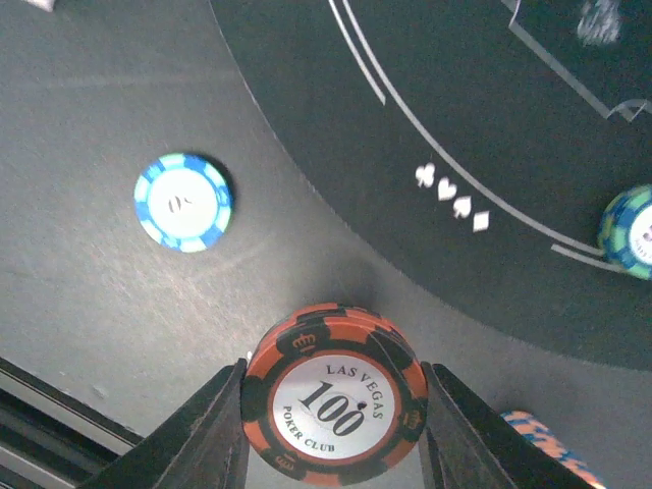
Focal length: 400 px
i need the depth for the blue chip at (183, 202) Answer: about 17 cm
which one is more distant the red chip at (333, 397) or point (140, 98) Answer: point (140, 98)
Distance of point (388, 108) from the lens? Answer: about 17 cm
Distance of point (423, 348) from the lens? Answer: about 19 cm
